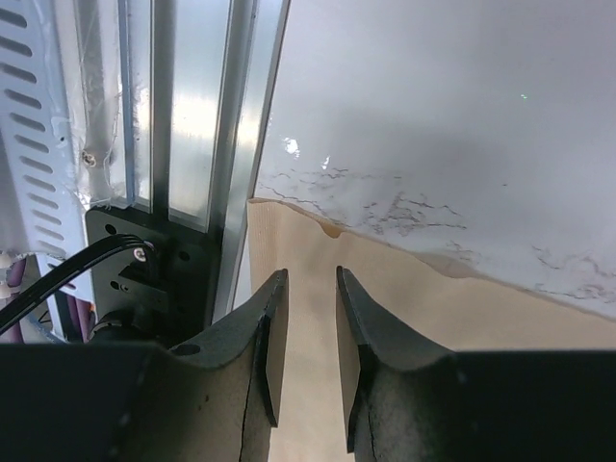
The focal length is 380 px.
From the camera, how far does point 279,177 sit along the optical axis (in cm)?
16.3

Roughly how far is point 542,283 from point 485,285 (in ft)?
0.074

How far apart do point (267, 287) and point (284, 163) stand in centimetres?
5.9

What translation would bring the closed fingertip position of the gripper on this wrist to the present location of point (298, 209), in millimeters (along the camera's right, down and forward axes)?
(-5, -29, 20)

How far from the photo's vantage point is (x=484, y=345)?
0.186 m

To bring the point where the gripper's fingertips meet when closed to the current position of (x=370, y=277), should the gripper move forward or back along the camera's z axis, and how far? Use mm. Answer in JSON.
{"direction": "forward", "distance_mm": 31}

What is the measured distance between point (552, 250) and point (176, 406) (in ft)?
0.514

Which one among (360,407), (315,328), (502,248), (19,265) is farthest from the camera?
(19,265)

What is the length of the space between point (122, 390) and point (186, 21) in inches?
5.59

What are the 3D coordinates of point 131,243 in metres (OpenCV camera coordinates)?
(-0.092, 0.005, 0.189)

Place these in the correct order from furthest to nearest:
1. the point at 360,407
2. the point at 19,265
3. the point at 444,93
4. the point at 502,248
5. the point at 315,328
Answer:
the point at 19,265, the point at 315,328, the point at 502,248, the point at 444,93, the point at 360,407

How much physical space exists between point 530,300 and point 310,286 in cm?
10.2

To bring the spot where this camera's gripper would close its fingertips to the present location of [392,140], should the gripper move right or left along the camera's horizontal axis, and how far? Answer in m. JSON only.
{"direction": "right", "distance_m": 0.032}

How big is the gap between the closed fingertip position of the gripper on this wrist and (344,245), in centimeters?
3.2

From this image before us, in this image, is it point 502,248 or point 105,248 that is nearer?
point 502,248

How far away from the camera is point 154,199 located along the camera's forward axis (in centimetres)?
18.6

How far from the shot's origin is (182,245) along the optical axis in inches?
7.36

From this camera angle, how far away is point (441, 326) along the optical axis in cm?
18.6

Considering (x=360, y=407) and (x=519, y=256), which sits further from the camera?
(x=519, y=256)

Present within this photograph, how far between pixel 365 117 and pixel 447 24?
4.0 cm

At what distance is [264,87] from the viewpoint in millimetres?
144

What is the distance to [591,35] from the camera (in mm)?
112

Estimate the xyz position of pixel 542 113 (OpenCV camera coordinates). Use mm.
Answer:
(77, -40, 126)

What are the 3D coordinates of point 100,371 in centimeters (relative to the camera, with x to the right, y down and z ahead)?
(-1.9, 1.2, 3.3)

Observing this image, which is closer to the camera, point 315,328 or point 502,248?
point 502,248

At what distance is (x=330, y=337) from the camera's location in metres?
0.209

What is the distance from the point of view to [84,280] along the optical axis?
0.232 m
